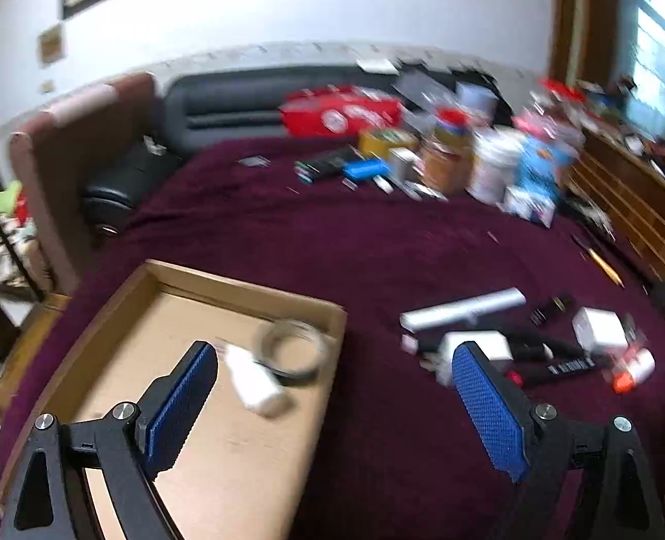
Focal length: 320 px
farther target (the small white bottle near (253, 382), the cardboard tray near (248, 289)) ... cardboard tray
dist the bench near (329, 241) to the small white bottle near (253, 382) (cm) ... 21.0
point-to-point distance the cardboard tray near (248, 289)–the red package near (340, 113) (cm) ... 93.5
